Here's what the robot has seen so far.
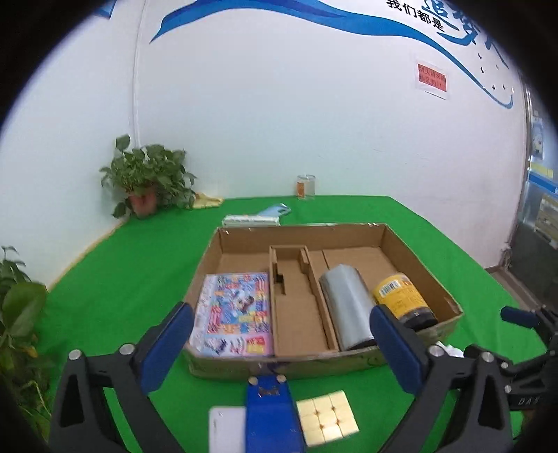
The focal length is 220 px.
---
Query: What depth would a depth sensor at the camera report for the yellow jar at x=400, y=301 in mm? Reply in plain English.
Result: From where the picture was taken, the yellow jar at x=400, y=301 is about 277 millimeters away.
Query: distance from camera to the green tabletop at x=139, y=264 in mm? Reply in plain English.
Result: The camera sees the green tabletop at x=139, y=264 at a depth of 518 millimeters.
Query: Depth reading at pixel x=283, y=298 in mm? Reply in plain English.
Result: Pixel x=283, y=298 sits 373 millimeters from the camera.
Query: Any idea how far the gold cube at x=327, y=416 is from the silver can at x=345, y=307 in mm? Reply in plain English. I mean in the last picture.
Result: The direct distance between the gold cube at x=327, y=416 and the silver can at x=345, y=307 works out to 162 millimeters.
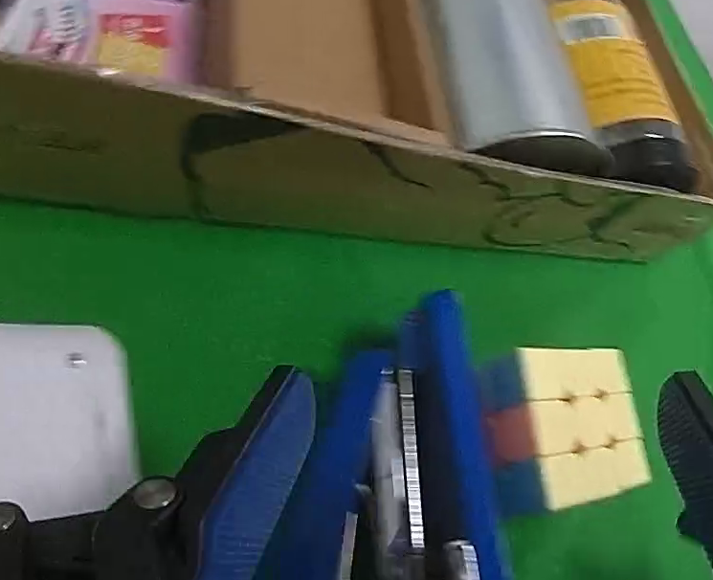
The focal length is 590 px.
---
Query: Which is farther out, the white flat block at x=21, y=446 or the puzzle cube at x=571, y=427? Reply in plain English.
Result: Looking at the white flat block at x=21, y=446 and the puzzle cube at x=571, y=427, the one further back is the puzzle cube.
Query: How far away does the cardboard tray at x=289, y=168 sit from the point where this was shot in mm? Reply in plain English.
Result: Seen from the camera, the cardboard tray at x=289, y=168 lies at a depth of 176 millimeters.
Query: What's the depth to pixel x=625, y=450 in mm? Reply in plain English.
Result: Seen from the camera, pixel x=625, y=450 lies at a depth of 188 millimeters.
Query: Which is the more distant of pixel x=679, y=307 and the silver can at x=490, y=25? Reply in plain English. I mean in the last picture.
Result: Of pixel x=679, y=307 and the silver can at x=490, y=25, the more remote from the camera is pixel x=679, y=307.
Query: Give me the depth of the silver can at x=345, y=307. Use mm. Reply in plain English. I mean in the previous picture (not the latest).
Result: The z-distance from the camera to the silver can at x=345, y=307 is 294 millimeters.
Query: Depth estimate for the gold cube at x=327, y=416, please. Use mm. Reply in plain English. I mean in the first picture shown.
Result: The camera sees the gold cube at x=327, y=416 at a depth of 165 millimeters.
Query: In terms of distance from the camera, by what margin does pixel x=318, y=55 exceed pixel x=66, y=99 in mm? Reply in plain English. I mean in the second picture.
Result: The front-to-back separation from pixel x=66, y=99 back to pixel x=318, y=55 is 75 millimeters.
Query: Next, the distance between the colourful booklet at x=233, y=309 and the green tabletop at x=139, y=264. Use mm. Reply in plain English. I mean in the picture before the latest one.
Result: The straight-line distance between the colourful booklet at x=233, y=309 and the green tabletop at x=139, y=264 is 385 millimeters.
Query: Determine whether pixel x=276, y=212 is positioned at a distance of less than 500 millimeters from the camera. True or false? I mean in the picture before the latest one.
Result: false
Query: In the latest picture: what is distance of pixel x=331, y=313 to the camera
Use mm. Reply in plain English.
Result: The z-distance from the camera to pixel x=331, y=313 is 218 millimeters.
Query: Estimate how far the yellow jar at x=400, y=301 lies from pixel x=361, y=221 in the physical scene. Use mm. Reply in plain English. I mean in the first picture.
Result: Pixel x=361, y=221 and the yellow jar at x=400, y=301 are 502 millimeters apart.
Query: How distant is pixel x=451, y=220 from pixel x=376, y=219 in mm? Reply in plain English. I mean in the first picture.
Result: distance from pixel x=376, y=219 to pixel x=451, y=220 is roughly 821 millimeters
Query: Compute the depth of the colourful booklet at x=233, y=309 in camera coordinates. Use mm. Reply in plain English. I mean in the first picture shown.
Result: Along the camera's viewing axis, the colourful booklet at x=233, y=309 is 319 millimeters out.
